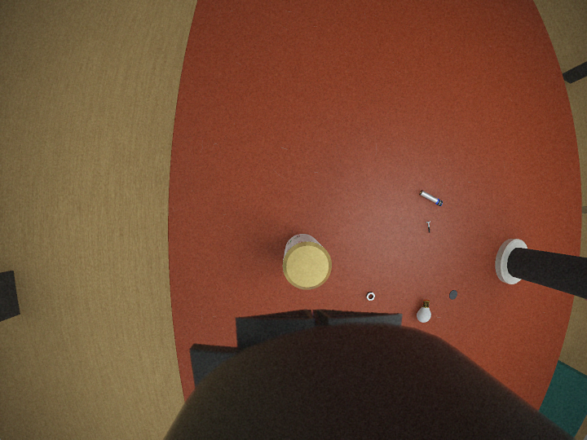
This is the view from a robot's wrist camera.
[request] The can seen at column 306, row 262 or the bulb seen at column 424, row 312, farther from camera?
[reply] bulb
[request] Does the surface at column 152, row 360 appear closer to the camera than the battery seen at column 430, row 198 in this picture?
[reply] no
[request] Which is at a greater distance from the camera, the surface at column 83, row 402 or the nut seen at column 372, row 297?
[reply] surface at column 83, row 402
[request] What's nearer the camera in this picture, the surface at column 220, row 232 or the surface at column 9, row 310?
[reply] surface at column 220, row 232
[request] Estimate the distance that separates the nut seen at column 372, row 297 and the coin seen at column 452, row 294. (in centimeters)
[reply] 15.9
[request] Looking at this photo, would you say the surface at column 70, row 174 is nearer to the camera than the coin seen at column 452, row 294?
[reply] no
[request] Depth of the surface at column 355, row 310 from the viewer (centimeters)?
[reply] 42.3
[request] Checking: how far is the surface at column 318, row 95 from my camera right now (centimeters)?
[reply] 41.6
